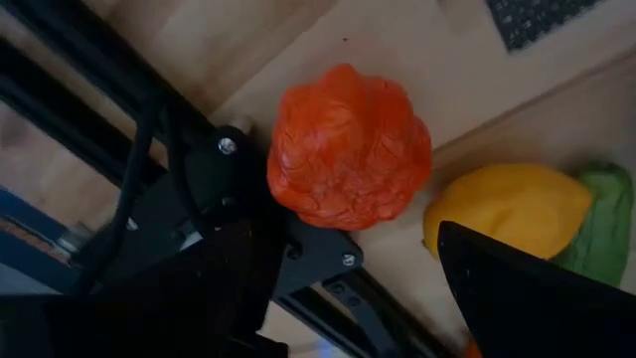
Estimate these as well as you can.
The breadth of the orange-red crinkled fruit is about 7.1 cm.
